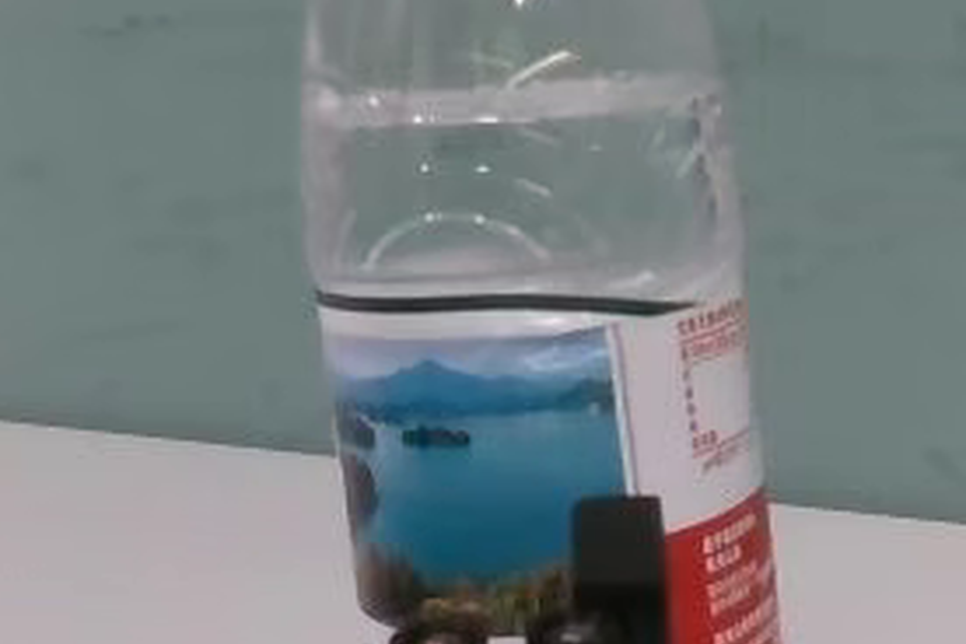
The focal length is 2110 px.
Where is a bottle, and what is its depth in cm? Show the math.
Pixel: (512, 134)
Edge pixels: (306, 205), (728, 164)
Apparent size = √((728 - 306)² + (205 - 164)²) = 424 px
True size ≈ 6.0 cm
Depth = focal length · true size / apparent size = 2110 · 6.0 / 424 = 29.9 cm
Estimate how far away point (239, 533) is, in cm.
65.7
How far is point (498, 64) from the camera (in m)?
0.283
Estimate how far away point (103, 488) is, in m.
0.733
